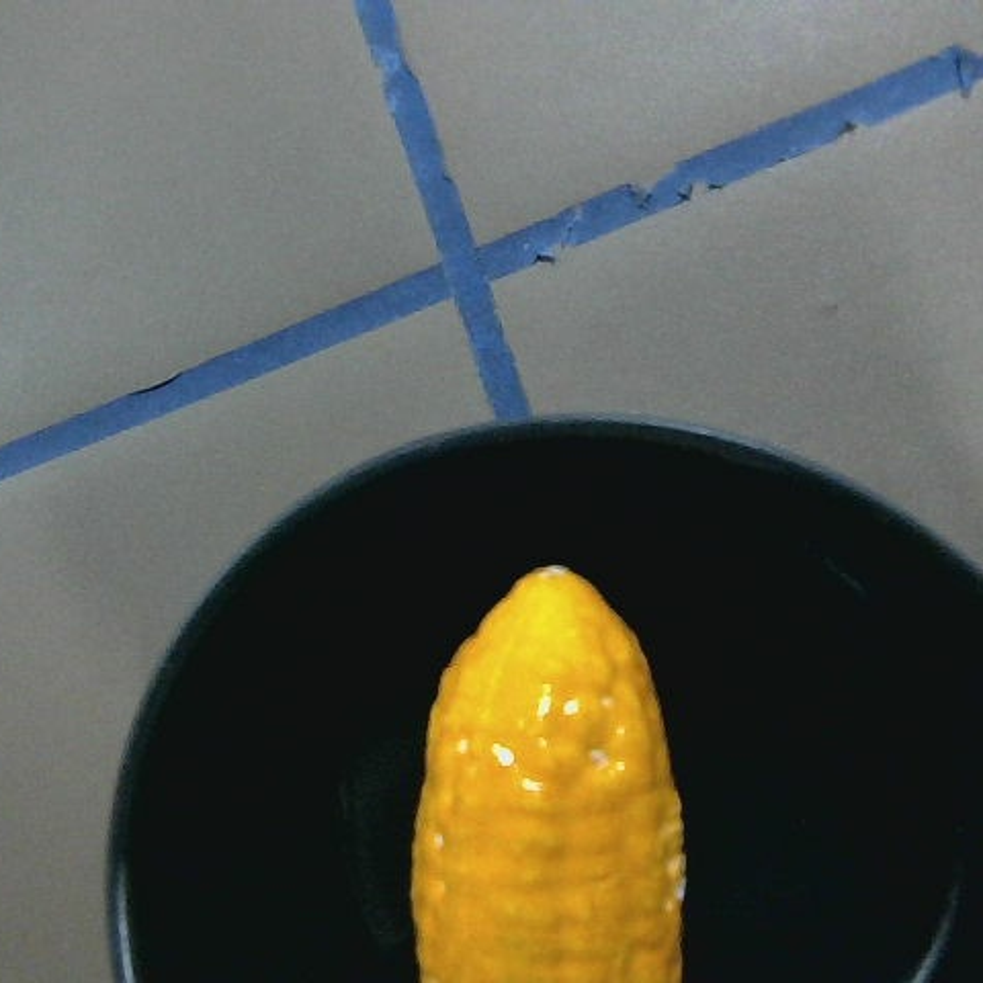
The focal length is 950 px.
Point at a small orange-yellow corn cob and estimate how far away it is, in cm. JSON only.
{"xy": [549, 830], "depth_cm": 16.1}
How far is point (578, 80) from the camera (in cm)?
24.3
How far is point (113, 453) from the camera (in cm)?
28.0
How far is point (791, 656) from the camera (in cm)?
21.9
